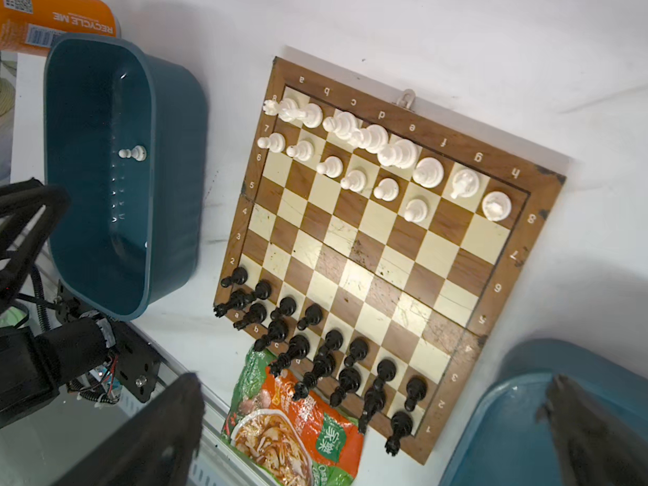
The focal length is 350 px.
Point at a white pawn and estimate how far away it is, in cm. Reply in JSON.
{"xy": [329, 166], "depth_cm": 27.9}
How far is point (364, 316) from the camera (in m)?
0.289
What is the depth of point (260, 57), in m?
0.321
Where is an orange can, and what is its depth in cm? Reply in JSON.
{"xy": [8, 9], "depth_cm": 30.1}
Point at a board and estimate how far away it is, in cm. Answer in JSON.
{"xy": [410, 286], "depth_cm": 27.1}
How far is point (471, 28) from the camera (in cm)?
24.7
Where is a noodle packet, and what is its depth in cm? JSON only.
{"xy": [301, 440], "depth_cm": 33.5}
